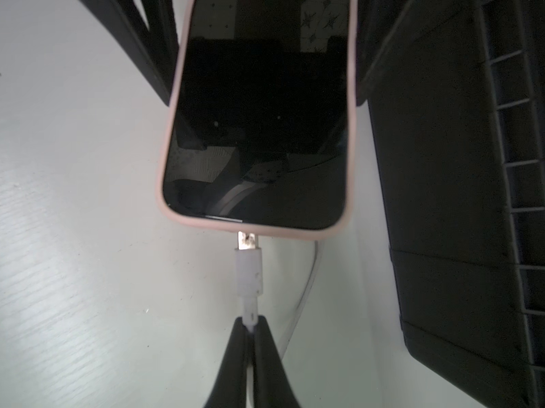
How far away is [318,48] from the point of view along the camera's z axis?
0.085 m

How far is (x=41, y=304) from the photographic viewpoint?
125 mm

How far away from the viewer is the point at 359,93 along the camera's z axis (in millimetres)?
85

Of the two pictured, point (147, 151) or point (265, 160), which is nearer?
point (265, 160)

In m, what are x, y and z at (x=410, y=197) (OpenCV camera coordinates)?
(0.126, -0.006, 0.228)

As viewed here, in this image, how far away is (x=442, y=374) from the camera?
0.757ft

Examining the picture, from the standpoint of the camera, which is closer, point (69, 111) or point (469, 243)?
point (69, 111)

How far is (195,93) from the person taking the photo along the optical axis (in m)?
0.084

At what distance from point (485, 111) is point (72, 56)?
0.271 metres

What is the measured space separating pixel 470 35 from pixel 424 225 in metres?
0.134

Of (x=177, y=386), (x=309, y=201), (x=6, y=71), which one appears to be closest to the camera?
(x=309, y=201)

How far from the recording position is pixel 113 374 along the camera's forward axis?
14.1 cm

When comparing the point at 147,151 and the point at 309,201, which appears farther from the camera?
the point at 147,151

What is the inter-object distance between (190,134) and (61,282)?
0.132m

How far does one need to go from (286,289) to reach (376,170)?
0.508 ft

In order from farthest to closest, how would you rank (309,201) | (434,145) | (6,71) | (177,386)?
1. (434,145)
2. (177,386)
3. (6,71)
4. (309,201)

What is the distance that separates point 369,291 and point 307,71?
8.92 inches

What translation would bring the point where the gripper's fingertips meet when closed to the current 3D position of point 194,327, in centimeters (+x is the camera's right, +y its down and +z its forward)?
(-4.9, 3.7, 7.2)

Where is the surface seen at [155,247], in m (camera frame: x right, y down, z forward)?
(-0.084, 0.029, 0.156)

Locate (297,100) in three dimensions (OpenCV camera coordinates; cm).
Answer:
(0.9, -3.5, 8.5)

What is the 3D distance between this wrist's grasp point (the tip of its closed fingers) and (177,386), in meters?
0.114

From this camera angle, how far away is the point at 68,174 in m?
0.132

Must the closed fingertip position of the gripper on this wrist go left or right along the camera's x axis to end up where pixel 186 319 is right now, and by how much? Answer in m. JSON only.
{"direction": "left", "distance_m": 0.054}

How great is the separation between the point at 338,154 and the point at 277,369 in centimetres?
6.5

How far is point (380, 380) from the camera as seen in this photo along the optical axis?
0.830 ft

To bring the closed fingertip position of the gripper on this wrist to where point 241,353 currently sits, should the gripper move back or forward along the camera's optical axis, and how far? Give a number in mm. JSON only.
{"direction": "back", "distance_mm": 22}

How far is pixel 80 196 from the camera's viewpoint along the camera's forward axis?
135 mm
